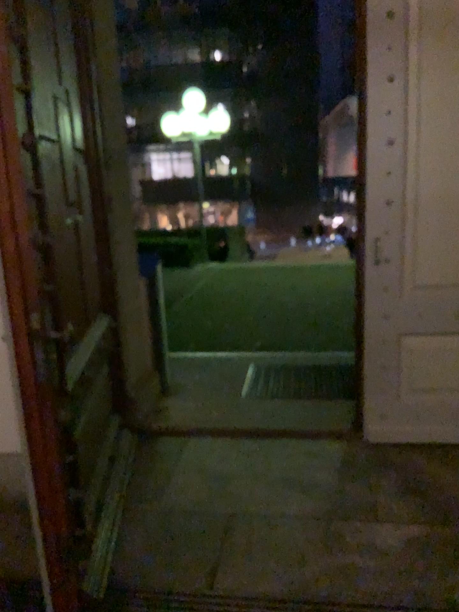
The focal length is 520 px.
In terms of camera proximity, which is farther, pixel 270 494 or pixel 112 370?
pixel 112 370

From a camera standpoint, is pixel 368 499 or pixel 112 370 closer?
pixel 368 499

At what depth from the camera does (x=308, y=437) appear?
3080 mm

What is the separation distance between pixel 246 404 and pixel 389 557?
1620 millimetres

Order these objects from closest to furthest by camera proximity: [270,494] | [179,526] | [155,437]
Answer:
1. [179,526]
2. [270,494]
3. [155,437]

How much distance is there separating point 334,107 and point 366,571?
2241 mm

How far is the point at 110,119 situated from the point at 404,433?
2.52m

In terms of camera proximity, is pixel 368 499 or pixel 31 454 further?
pixel 368 499

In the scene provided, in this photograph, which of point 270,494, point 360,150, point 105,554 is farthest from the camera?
point 360,150

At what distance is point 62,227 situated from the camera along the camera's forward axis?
1944 mm

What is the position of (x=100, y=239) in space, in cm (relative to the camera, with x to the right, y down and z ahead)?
(-70, -33, 282)

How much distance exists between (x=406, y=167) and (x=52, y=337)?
6.43 feet

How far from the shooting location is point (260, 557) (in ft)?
6.97

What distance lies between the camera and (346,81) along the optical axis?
8.99 ft

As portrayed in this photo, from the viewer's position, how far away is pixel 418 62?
101 inches

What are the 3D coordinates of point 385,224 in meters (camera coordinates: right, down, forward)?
(0.83, -0.40, 2.77)

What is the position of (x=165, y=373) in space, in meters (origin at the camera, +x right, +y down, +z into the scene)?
(-0.53, 0.62, 4.34)

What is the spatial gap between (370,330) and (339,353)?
1642 mm

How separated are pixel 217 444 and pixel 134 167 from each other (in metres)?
1.90

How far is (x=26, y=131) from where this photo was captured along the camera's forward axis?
1654mm

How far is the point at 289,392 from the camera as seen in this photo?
3.74 metres

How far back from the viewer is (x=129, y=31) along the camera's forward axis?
3.26m

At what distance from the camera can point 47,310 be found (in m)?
1.73
